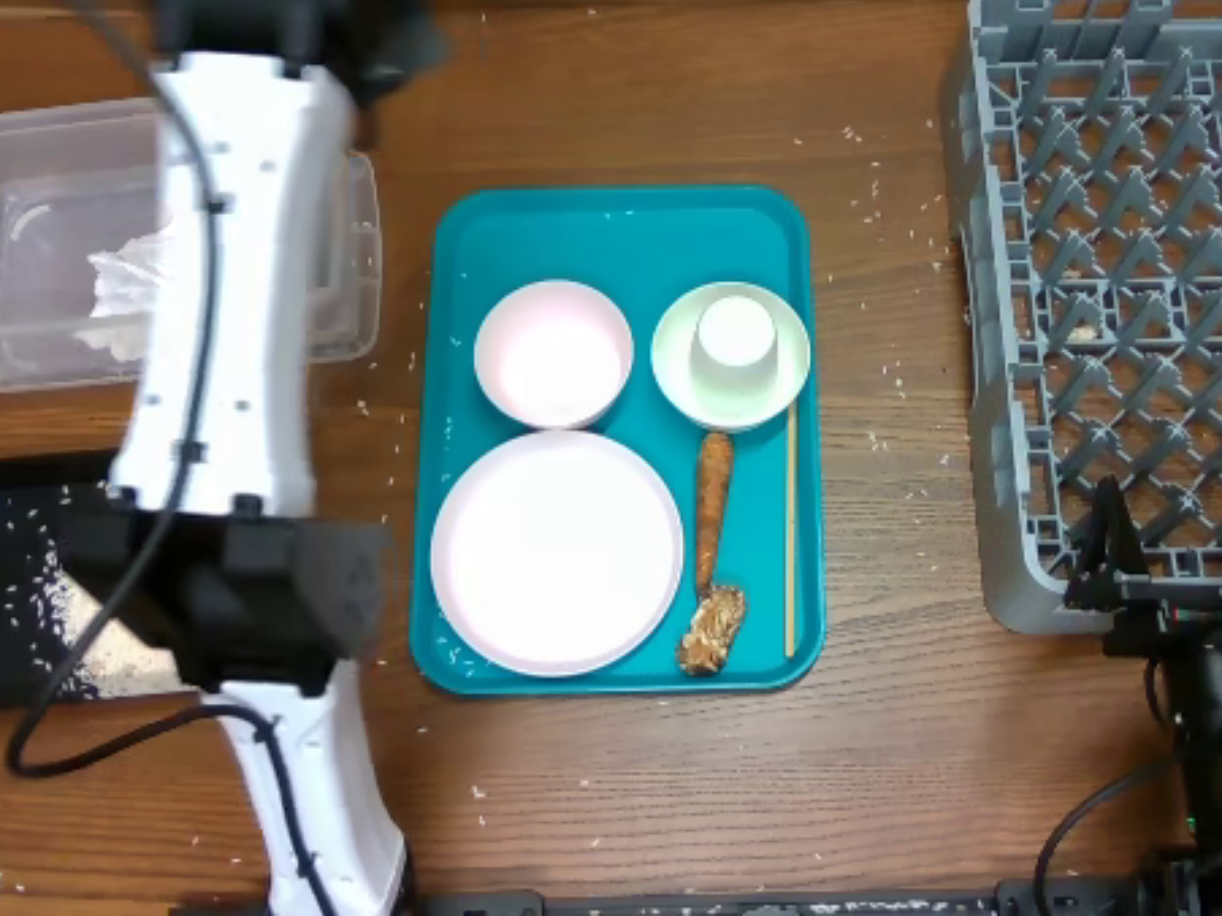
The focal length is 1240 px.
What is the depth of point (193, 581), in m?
0.52
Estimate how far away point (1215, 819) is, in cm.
65.4
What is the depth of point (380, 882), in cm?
66.2
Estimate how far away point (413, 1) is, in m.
0.67
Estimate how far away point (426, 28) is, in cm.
66.9
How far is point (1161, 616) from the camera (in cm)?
67.5
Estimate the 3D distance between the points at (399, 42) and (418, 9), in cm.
2.0
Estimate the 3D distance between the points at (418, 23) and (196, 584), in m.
0.33
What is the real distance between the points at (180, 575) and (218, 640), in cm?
3.3
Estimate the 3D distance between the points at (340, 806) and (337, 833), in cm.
1.9
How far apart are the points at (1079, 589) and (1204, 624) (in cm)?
7.3
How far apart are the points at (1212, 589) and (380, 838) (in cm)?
47.6
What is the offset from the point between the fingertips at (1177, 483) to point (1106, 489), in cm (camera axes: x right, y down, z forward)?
-4.9, 0.2, -1.9
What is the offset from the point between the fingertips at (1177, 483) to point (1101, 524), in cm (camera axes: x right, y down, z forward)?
-4.9, 2.4, -1.0
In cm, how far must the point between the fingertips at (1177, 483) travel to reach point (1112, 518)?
6.5
